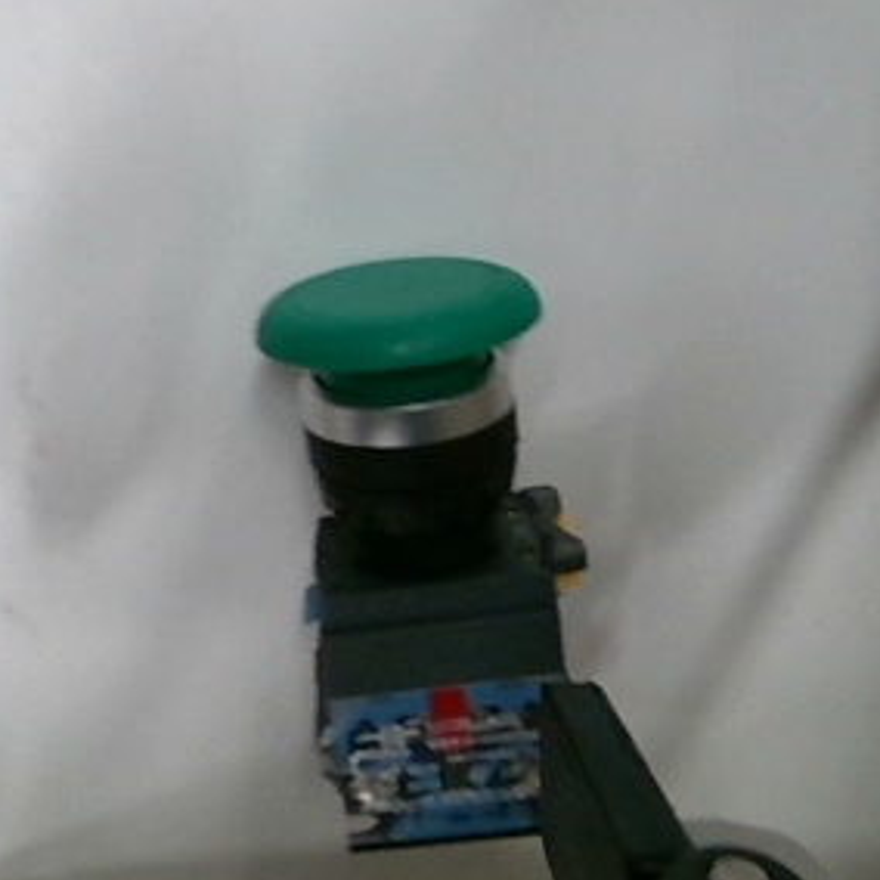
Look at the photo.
How far should the jaws open to grab the green cap in millimetres? approx. 36 mm
What's the distance from my viewpoint to the green cap in millimetres? approx. 156 mm
